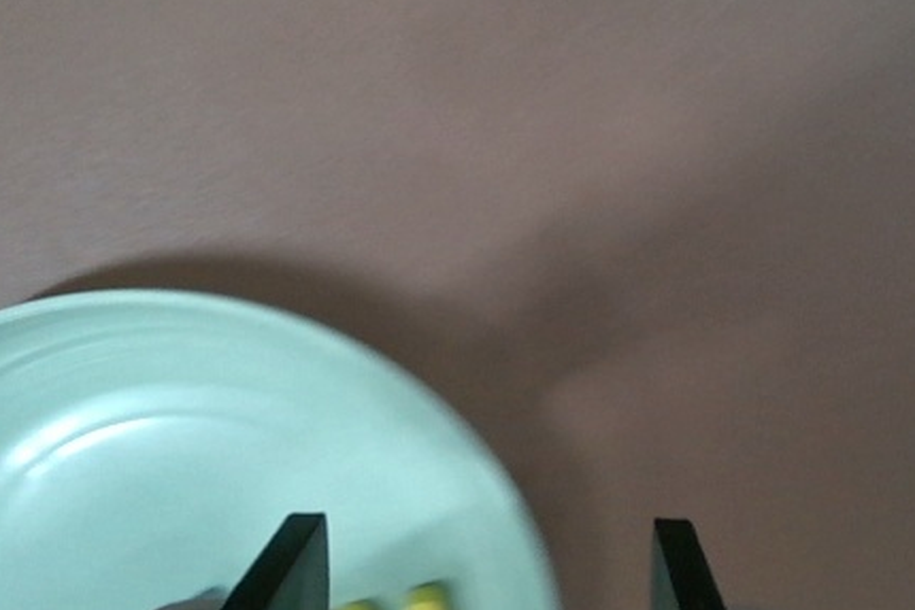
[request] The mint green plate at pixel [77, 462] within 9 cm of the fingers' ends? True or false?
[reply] False.
